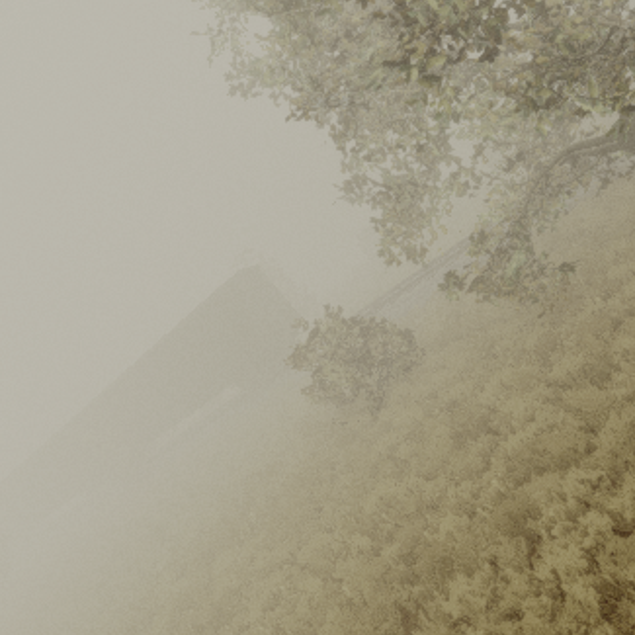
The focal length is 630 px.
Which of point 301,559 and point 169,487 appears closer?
point 301,559

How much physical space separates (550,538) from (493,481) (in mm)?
1697

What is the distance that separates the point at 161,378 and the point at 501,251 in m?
24.0

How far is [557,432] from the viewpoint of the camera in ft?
27.5

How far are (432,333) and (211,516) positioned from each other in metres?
7.56

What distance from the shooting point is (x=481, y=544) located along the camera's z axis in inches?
274

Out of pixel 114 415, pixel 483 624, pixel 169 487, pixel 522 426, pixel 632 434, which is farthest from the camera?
pixel 114 415

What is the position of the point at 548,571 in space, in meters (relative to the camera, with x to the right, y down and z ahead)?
(2.32, 2.55, 5.93)

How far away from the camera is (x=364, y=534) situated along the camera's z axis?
9638 mm

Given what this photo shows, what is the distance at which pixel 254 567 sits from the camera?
12.2 metres

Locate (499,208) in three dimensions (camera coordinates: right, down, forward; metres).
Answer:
(3.61, -2.11, 12.12)

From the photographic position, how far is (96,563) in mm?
24857

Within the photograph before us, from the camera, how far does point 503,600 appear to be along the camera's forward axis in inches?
238

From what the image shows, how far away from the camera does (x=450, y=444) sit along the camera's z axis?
10457mm

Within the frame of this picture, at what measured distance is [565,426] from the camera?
27.3 feet

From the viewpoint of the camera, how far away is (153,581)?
15717 mm

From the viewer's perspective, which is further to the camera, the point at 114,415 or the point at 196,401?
the point at 114,415

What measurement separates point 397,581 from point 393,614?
0.77 meters

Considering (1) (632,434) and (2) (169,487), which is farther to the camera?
(2) (169,487)

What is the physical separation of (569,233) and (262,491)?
412 inches

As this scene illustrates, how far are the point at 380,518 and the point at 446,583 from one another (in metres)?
2.79

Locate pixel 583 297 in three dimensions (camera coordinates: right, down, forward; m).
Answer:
(5.31, -0.36, 12.01)

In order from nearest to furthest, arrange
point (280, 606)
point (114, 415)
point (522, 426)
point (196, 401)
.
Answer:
point (522, 426)
point (280, 606)
point (196, 401)
point (114, 415)
